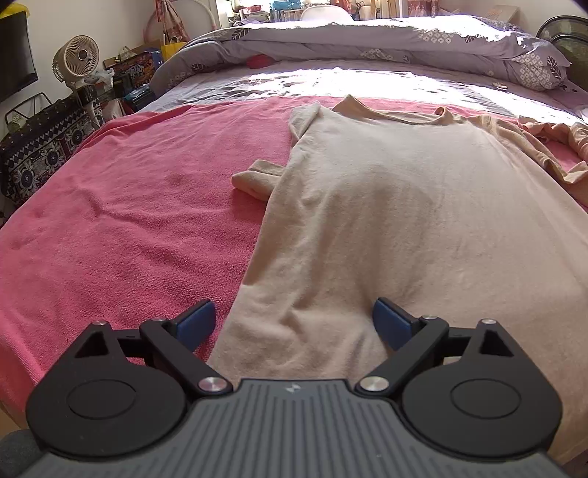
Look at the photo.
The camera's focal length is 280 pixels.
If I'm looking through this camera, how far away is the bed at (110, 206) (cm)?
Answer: 25.8 centimetres, roughly.
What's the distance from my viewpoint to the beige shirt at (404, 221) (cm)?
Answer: The beige shirt at (404, 221) sits about 19.0 centimetres away.
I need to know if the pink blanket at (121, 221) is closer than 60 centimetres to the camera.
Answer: Yes.
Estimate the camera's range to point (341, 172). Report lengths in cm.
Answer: Looks like 22.8 centimetres.
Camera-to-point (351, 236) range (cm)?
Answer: Estimated at 18.1 centimetres.
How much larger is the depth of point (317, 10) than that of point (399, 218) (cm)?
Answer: Estimated 112.0 centimetres.
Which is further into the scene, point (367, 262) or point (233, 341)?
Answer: I think point (367, 262).
